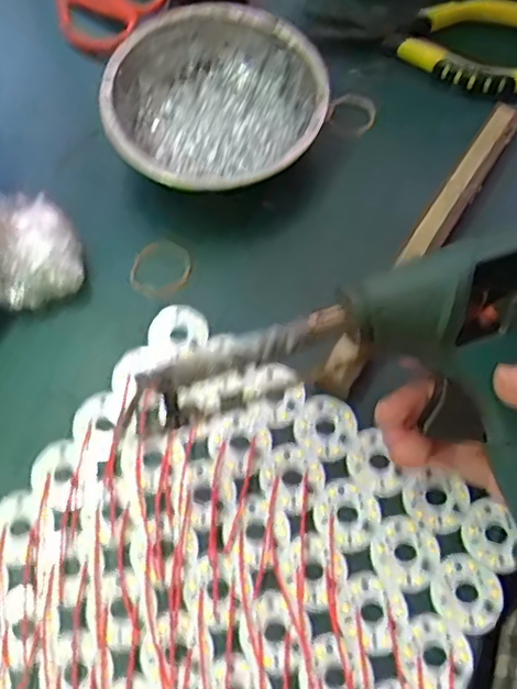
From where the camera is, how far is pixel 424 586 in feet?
0.99

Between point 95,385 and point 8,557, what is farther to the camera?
point 95,385

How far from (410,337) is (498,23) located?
28.5 centimetres

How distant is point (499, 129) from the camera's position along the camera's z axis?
39.4 centimetres

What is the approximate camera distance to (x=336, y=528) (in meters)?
0.31

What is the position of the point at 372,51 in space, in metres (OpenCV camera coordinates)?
(0.075, -0.195, 0.437)

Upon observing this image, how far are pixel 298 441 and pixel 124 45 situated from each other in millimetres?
249

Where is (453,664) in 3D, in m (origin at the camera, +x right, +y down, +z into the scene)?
(0.083, 0.137, 0.289)

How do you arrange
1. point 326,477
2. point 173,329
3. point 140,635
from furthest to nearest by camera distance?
point 173,329 → point 326,477 → point 140,635

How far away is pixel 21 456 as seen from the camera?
1.071ft

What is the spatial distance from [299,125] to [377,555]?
24.0 cm

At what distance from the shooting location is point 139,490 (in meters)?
0.32

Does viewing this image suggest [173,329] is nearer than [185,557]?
No

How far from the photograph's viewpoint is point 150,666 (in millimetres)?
287

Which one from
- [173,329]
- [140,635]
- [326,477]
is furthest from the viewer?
[173,329]

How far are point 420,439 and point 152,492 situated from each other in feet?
0.42

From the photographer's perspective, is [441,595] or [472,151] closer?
[441,595]

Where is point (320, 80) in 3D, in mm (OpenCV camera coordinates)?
(35, -151, 377)

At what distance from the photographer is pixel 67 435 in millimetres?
332

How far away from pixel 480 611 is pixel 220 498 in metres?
0.13

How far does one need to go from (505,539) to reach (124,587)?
17.5 cm

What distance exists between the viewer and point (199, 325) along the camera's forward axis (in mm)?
357

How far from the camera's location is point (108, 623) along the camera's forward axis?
0.963 feet
